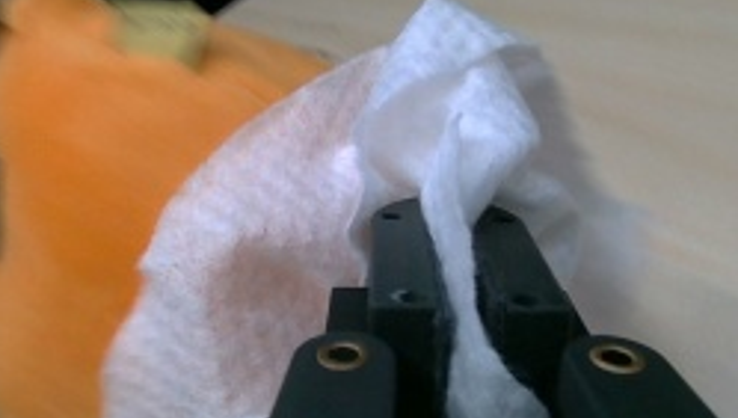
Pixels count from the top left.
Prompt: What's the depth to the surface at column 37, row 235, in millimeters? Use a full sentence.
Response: From the viewpoint of this photo, the surface at column 37, row 235 is 112 mm away.

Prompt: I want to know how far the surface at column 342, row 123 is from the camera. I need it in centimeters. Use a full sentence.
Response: Along the camera's viewing axis, the surface at column 342, row 123 is 12.3 cm out.

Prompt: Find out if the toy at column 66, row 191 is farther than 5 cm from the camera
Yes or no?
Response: Yes.

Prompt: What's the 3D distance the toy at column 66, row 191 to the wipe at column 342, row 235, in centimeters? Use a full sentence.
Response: The distance from the toy at column 66, row 191 to the wipe at column 342, row 235 is 5.0 cm.

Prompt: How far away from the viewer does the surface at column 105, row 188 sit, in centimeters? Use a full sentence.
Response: The depth of the surface at column 105, row 188 is 11.6 cm.

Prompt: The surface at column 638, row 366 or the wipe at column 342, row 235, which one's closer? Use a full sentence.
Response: Between the wipe at column 342, row 235 and the surface at column 638, row 366, the one closer to the camera is the surface at column 638, row 366.

